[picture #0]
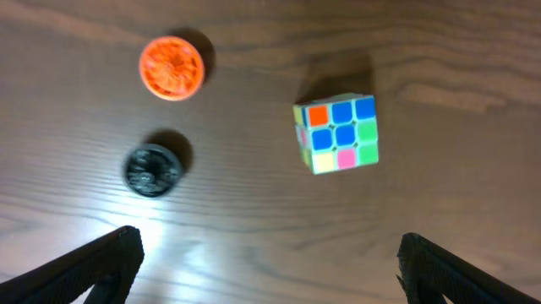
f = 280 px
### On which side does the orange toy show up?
left

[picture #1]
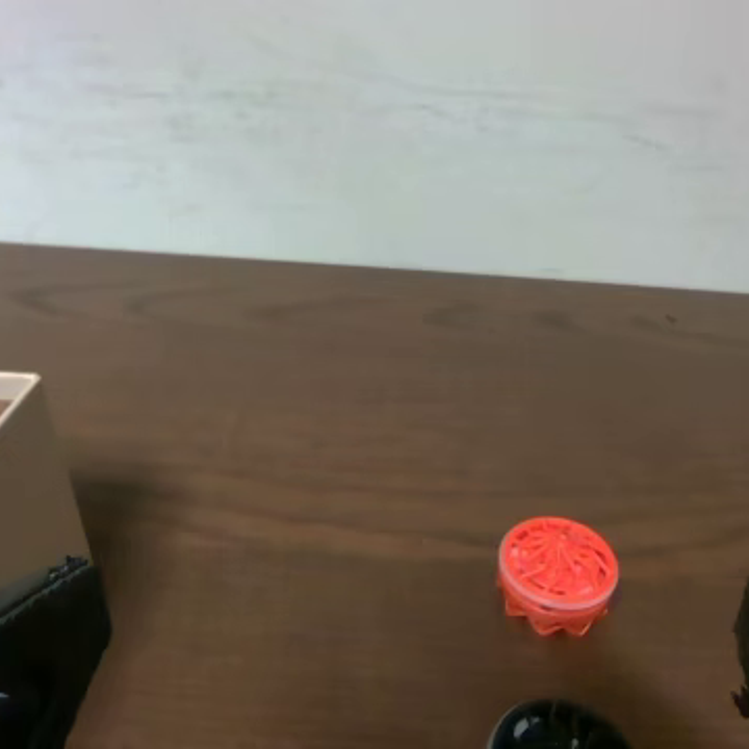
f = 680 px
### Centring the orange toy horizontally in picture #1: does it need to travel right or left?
left

